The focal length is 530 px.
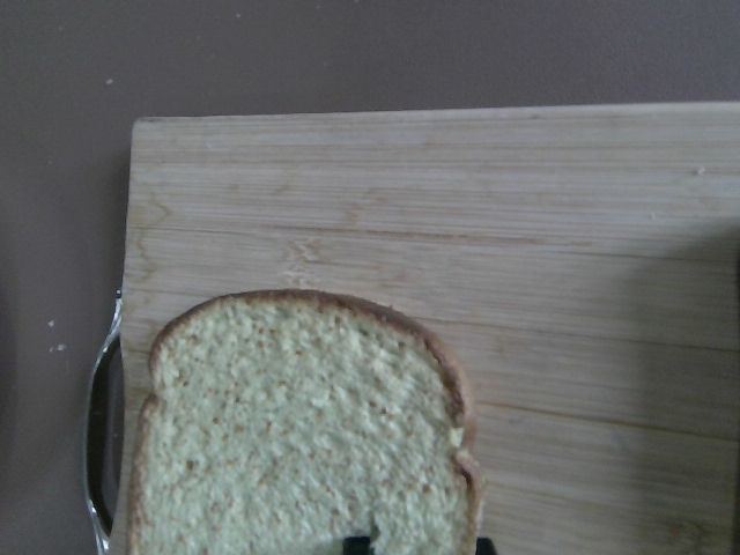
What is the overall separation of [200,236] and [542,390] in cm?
12.5

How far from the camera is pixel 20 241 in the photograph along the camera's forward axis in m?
0.239

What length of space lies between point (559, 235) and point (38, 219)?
0.714 feet

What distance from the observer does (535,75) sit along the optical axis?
0.562ft

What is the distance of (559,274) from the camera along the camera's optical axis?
153 mm

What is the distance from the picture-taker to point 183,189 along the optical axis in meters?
0.192

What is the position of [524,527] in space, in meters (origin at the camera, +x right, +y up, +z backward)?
(0.044, -0.073, -0.155)

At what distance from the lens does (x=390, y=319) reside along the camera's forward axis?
154 mm

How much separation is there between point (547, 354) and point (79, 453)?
7.76 inches

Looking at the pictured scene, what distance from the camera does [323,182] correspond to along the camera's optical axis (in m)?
0.176

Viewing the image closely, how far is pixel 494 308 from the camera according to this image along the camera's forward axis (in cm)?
15.8

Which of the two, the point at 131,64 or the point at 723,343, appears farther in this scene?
the point at 131,64

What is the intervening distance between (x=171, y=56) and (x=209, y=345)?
12.3 centimetres

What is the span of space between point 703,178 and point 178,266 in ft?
0.549

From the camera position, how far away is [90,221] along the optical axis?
227mm

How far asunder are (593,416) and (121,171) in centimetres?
19.9

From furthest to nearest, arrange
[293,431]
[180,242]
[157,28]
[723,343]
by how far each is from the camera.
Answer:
[157,28]
[180,242]
[293,431]
[723,343]

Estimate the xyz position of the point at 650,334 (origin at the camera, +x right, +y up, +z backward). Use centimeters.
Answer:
(7.6, -1.6, -14.6)

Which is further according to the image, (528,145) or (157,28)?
(157,28)

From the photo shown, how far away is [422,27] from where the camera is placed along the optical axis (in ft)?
0.602

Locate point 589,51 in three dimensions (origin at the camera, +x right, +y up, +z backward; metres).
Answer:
(0.068, 0.070, -0.167)

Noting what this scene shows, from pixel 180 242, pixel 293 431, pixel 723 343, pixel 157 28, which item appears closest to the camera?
pixel 723 343

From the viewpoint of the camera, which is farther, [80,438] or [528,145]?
[80,438]
